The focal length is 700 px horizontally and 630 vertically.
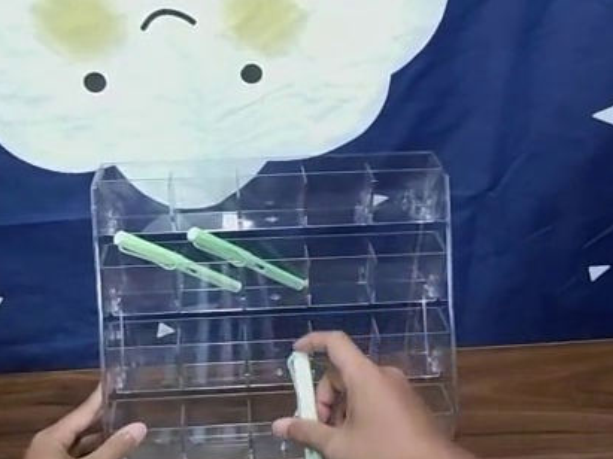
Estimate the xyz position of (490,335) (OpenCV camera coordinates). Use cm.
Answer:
(21.4, 13.6, 81.1)

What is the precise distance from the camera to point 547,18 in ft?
2.014

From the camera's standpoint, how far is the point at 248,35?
0.602 metres

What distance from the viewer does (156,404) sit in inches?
27.94

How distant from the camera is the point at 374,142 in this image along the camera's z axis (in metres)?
0.652

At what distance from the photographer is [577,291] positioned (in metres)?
0.783

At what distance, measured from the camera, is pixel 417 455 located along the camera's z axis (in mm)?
437

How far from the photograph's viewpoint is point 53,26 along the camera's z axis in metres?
0.578

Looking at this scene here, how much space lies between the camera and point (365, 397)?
0.465 meters

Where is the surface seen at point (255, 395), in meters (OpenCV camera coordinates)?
(-0.052, 0.187, 0.698)

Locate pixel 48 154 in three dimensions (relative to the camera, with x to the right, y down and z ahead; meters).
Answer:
(-0.230, -0.074, 0.624)

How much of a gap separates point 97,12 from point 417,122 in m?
0.292

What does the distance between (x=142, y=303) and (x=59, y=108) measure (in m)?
0.238

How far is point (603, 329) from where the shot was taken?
2.690 feet

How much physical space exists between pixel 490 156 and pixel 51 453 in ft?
1.598

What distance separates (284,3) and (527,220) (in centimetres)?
34.2
